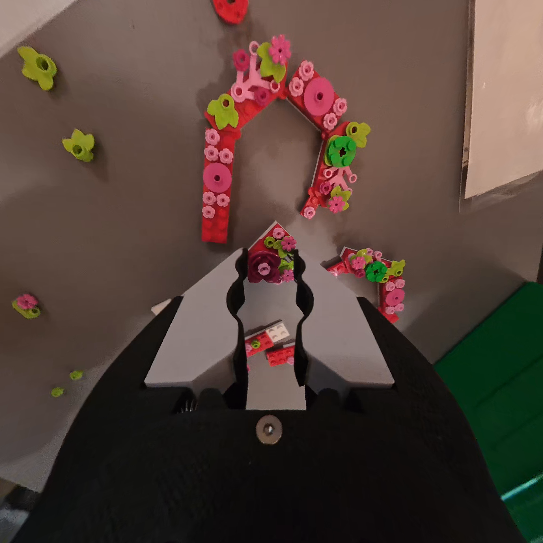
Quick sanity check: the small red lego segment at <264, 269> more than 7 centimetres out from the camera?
yes
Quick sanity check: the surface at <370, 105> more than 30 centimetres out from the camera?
no
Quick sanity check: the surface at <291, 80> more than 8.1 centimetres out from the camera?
yes
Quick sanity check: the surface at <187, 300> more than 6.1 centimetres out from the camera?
yes
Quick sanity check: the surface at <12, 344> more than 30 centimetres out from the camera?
no
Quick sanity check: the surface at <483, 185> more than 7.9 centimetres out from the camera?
yes
